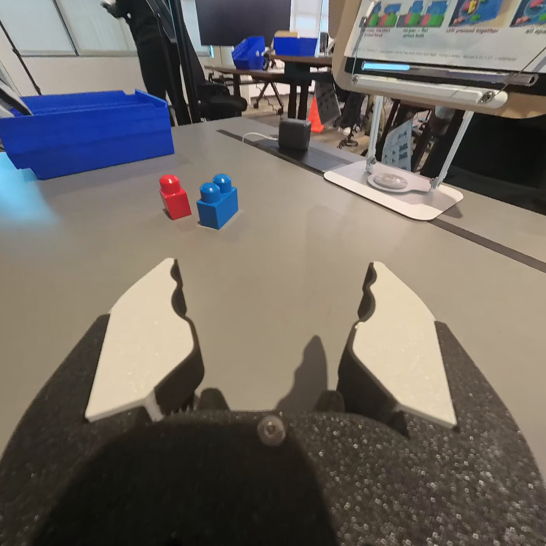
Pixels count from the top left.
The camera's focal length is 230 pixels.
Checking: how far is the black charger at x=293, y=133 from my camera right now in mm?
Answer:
568 mm
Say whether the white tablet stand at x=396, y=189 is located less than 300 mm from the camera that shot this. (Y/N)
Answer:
N
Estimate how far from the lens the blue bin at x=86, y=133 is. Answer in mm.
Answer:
431 mm
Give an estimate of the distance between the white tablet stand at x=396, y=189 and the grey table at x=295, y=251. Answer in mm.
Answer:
266 mm
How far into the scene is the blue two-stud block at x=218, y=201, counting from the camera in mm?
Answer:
317 mm
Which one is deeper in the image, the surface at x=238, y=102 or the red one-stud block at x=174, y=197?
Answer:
the surface at x=238, y=102
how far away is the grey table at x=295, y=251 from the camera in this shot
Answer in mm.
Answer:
306 mm
